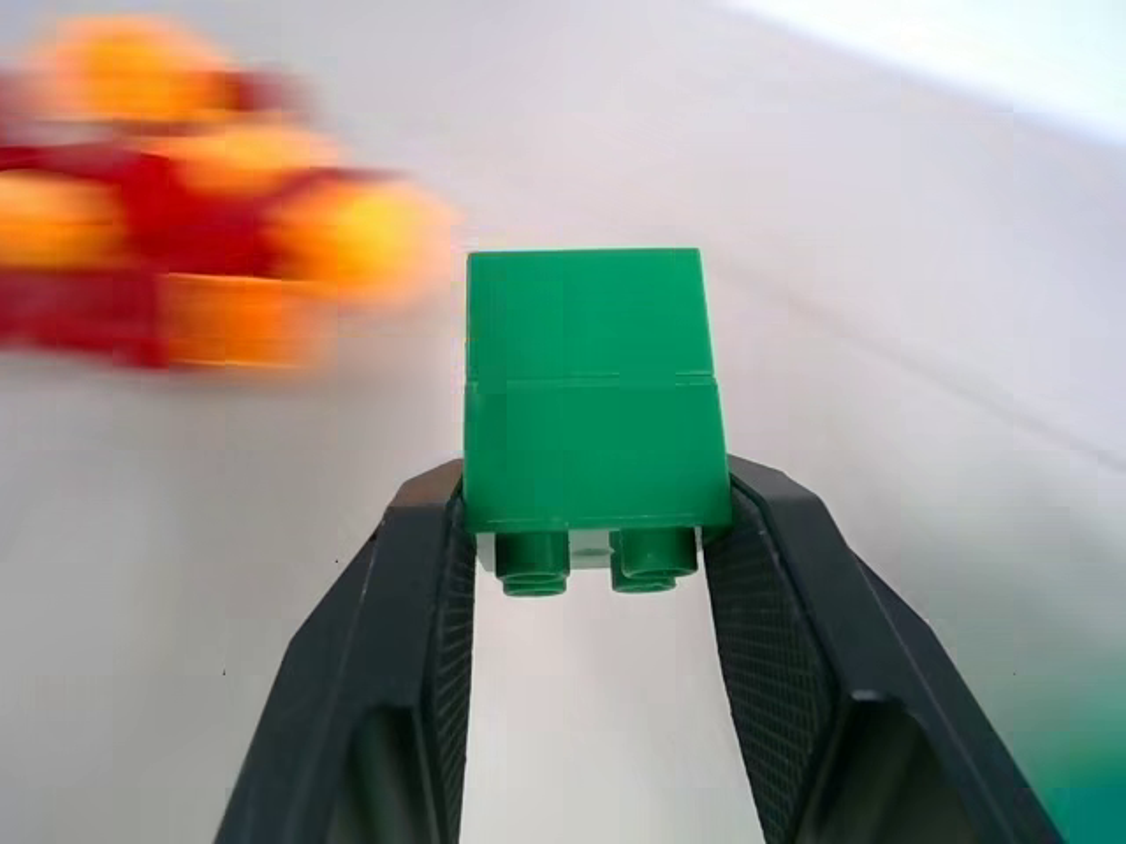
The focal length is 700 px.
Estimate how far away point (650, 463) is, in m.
0.085
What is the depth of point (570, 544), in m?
0.089
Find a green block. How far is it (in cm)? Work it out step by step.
Pixel: (595, 414)
Edges: (464, 425), (721, 417)
Apparent size = sqrt((721 - 464)**2 + (425 - 417)**2) = 257 px
Actual size ~ 3.2 cm
Depth = focal length * actual size / apparent size = 700 * 3.2 / 257 = 8.7 cm
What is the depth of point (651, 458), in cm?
8.5
